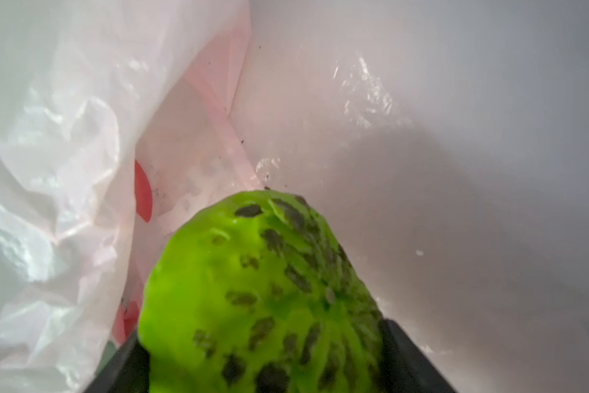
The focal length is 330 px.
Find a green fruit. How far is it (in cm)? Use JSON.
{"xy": [261, 317], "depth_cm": 7.1}
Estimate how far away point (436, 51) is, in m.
0.157
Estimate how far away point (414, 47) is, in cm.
16.1
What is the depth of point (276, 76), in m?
0.181
